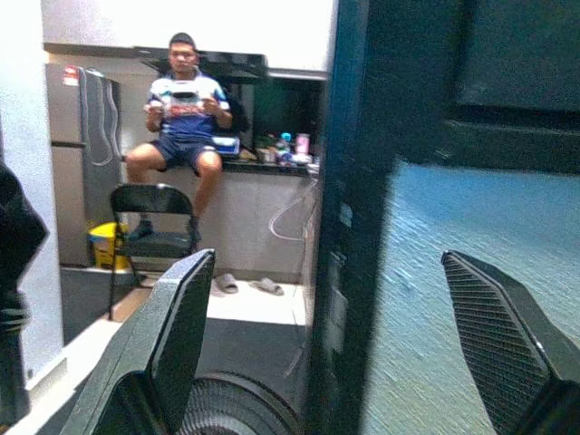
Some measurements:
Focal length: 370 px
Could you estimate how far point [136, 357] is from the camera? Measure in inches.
That's 2.8 in.

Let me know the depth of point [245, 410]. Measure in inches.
20.0 in, roughly.

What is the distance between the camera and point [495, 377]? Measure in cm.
Roughly 8.3 cm.

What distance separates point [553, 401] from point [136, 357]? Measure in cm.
Around 7.9 cm, point to point.

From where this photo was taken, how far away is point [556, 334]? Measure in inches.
2.9 in.

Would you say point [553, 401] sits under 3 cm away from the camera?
No

